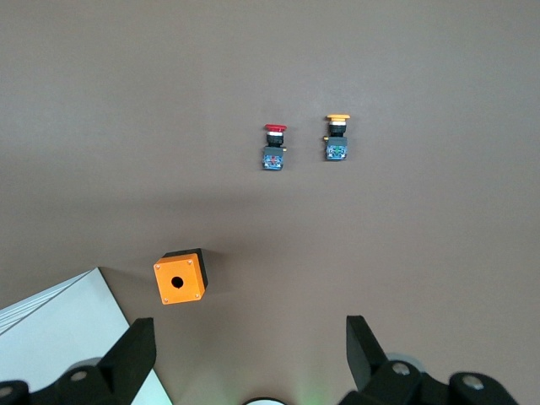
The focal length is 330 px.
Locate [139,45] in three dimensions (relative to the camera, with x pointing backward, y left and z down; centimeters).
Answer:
(-56.1, 22.9, -27.5)

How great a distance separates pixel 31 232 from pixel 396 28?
30.31 inches

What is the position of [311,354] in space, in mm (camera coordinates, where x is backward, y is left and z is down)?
(-667, -82, 310)

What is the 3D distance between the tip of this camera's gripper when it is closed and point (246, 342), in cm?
55.0

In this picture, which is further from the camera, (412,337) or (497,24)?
(412,337)

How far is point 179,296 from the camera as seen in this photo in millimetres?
581

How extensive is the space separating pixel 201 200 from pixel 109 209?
17.9cm

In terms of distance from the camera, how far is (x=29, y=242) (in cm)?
63.4

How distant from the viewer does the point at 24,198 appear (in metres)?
0.619

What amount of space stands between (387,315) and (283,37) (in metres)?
0.556

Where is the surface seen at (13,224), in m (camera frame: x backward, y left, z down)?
(-0.628, 0.502, 0.041)

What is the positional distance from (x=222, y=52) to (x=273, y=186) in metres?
0.248

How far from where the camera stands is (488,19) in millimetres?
539

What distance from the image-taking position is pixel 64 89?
1.901ft

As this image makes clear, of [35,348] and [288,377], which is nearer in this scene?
[35,348]

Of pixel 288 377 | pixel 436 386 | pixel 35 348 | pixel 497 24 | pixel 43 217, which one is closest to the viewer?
pixel 436 386

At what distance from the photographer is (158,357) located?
677mm

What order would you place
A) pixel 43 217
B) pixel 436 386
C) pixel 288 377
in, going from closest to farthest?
pixel 436 386, pixel 43 217, pixel 288 377

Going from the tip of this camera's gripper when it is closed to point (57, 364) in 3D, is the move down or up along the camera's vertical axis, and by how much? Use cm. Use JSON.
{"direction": "down", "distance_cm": 17.0}

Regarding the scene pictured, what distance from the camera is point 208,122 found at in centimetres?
58.4

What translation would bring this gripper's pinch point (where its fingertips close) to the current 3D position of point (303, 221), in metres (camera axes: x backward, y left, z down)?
(-0.450, -0.070, -0.027)

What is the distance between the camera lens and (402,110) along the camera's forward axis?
571mm

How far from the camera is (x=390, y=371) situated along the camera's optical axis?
104 mm

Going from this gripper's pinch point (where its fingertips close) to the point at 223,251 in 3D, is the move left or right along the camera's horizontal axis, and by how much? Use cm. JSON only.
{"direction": "left", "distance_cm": 8.3}

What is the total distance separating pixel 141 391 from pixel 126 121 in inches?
20.03

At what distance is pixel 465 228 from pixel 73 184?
74.1 centimetres
